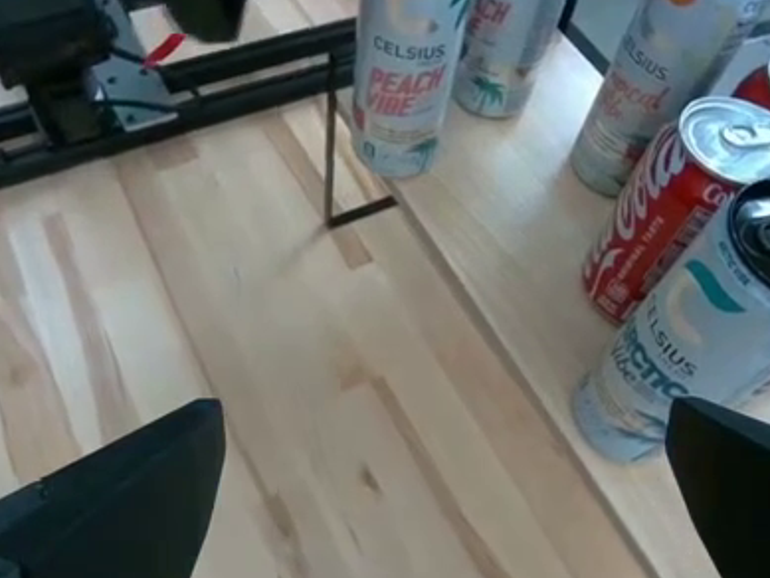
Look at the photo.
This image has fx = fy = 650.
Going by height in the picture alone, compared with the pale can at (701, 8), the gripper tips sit lower.
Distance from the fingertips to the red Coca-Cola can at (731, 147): 23.3 cm.
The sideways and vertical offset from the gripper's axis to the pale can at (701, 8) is 13.2 cm right and 8.9 cm up.
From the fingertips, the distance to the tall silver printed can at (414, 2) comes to 26.8 cm.
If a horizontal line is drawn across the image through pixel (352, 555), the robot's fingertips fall above it.
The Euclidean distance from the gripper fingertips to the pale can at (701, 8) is 28.8 cm.
